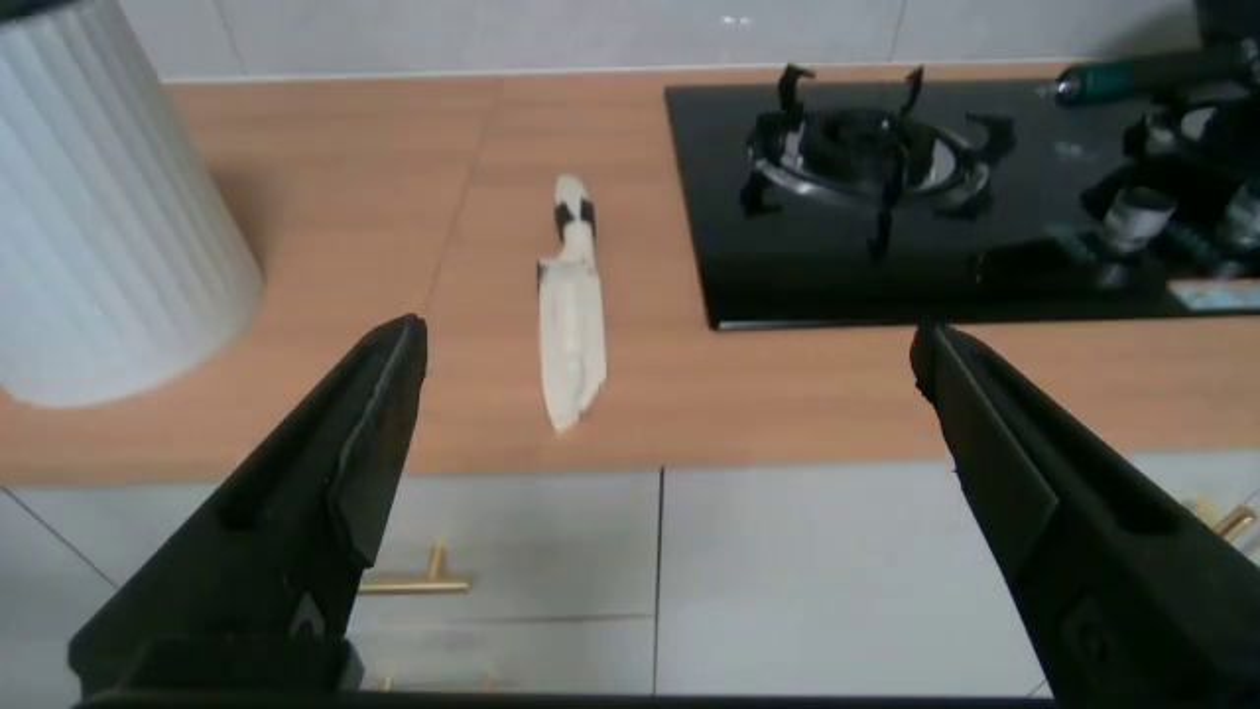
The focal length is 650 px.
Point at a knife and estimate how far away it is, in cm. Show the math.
Location: (569, 325)
Edges: (538, 304), (601, 302)
Size in pixels = √((601 - 538)² + (304 - 302)²) = 63 px
Real size ≈ 3.9 cm
Distance from the camera = focal length · real size / size in pixels = 650 · 3.9 / 63 = 40.2 cm
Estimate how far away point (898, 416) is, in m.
0.345
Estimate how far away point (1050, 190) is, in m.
0.486
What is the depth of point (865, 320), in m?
0.389
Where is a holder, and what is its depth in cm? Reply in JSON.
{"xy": [99, 197], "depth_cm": 31.9}
